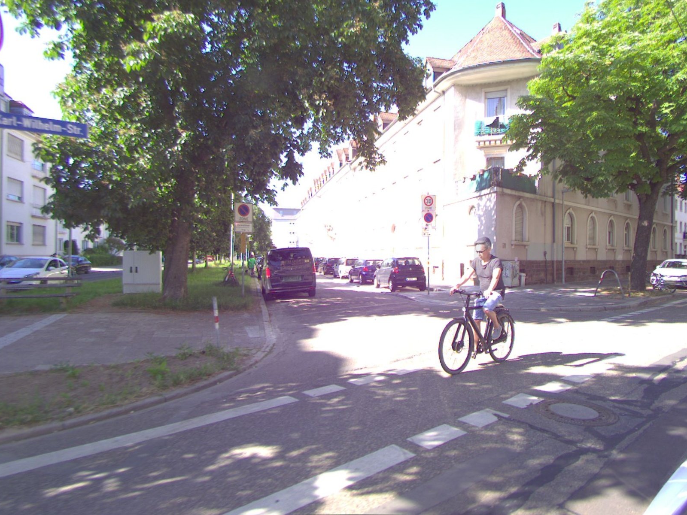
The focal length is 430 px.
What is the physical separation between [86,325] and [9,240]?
32592 millimetres

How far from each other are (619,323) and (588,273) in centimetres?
1575

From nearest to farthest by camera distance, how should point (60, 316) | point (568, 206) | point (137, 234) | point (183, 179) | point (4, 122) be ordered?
point (4, 122) < point (60, 316) < point (183, 179) < point (137, 234) < point (568, 206)

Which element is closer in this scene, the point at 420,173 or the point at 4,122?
the point at 4,122

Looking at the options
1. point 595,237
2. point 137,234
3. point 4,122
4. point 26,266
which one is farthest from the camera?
point 595,237

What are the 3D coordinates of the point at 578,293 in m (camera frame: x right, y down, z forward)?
(8.85, 1.31, 15.86)

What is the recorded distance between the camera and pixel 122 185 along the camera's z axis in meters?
10.4

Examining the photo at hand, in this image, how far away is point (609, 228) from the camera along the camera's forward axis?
83.9 feet

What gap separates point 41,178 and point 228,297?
5088 mm

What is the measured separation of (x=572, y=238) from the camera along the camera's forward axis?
2290cm

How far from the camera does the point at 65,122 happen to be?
4.43 m

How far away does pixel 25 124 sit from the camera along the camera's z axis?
14.1 feet

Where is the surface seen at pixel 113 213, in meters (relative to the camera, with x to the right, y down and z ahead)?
(-5.02, -0.93, 9.46)

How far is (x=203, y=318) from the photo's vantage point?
33.6ft

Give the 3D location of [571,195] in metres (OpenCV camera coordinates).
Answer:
(12.08, -3.15, 22.23)

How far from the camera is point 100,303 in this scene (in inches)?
440

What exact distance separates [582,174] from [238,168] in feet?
36.8

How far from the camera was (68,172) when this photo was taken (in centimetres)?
949

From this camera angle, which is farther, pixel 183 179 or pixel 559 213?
pixel 559 213

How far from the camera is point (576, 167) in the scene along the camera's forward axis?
14.7 meters

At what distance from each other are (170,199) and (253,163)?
2.57 m

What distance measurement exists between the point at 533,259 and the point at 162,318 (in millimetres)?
16239

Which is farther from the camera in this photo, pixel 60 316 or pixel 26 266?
pixel 26 266
